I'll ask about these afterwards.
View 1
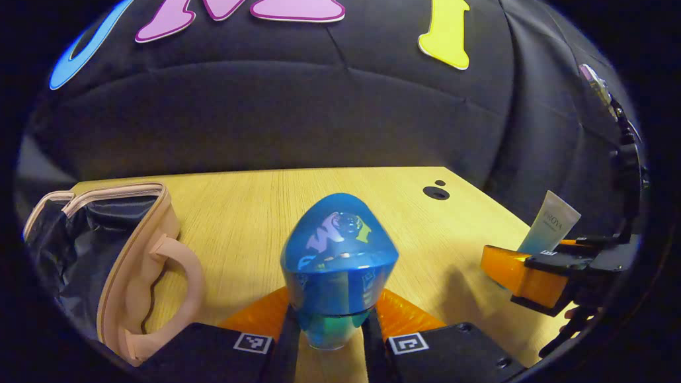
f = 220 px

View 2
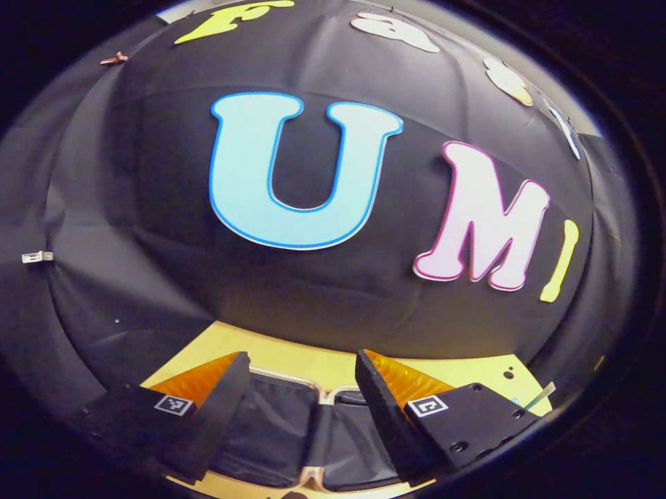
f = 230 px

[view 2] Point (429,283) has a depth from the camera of 42 cm.
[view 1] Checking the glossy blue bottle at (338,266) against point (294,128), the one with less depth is the glossy blue bottle at (338,266).
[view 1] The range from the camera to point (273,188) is 36 cm.
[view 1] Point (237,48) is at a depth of 23 cm.
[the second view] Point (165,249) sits 41 cm from the camera.
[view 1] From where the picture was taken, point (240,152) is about 38 cm away.
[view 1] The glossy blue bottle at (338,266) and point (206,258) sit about 22 cm from each other.
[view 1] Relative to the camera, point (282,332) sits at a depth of 7 cm.
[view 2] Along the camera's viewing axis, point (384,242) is 39 cm out.
